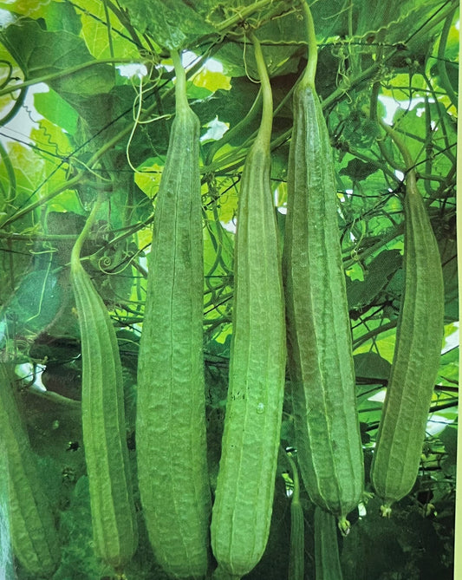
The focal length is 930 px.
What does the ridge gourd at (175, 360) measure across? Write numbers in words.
five centimetres
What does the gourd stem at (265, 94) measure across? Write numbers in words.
one centimetre
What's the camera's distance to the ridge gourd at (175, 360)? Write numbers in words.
eighty-one centimetres
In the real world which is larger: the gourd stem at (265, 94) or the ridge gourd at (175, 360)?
the ridge gourd
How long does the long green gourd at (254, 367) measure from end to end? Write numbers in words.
forty-eight centimetres
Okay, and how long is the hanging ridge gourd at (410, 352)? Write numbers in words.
thirty-six centimetres
